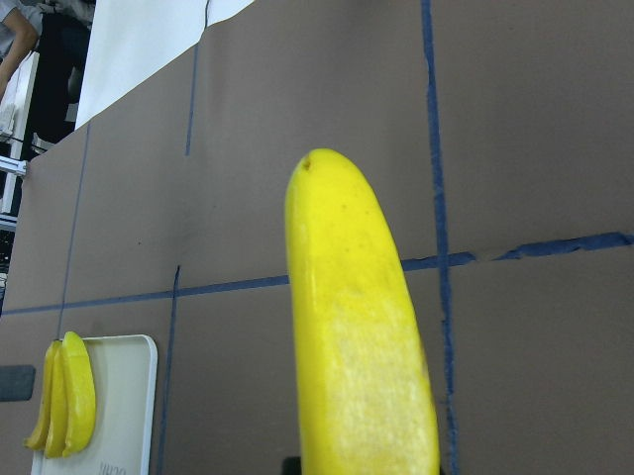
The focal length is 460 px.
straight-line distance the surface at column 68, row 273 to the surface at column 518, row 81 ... 87 cm
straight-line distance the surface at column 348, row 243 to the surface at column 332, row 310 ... 2 cm
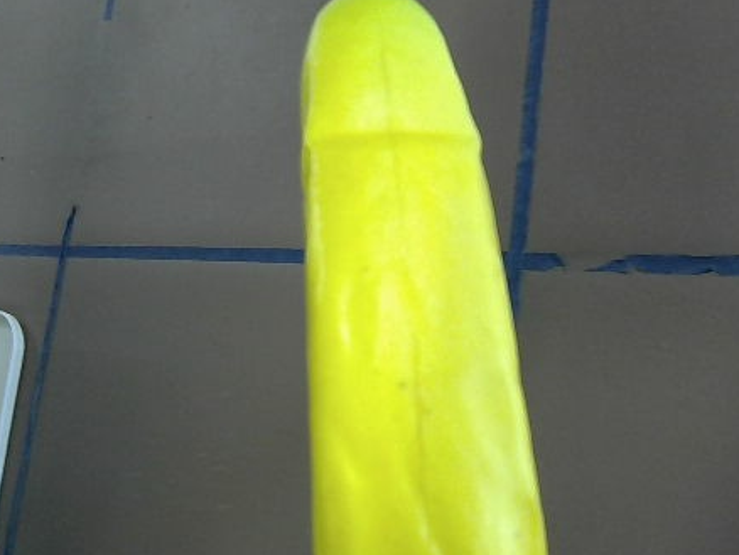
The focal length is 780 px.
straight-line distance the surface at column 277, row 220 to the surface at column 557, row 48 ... 21 cm
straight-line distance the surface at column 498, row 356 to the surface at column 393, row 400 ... 2 cm
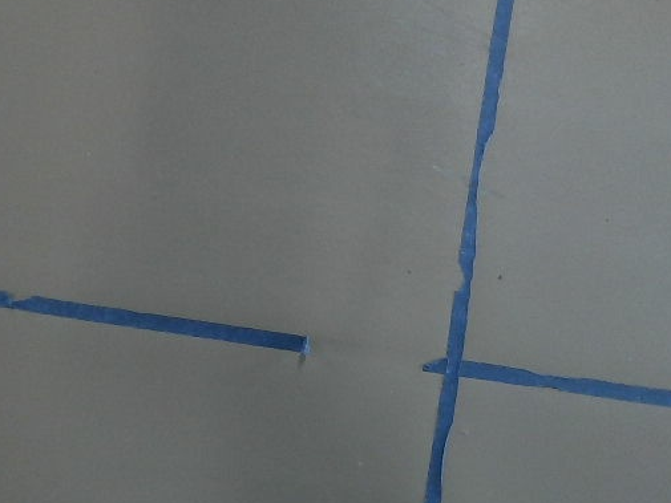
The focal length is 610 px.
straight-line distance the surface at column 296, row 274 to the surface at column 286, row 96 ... 11 cm
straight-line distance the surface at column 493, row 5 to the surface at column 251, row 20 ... 15 cm
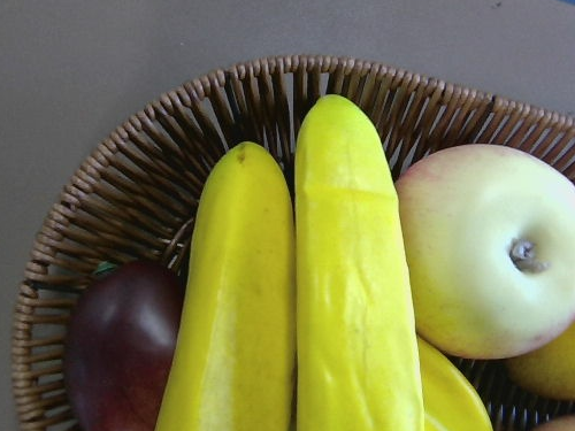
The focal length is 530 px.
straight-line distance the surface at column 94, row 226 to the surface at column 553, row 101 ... 23 cm
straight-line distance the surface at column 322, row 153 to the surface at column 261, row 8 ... 11 cm
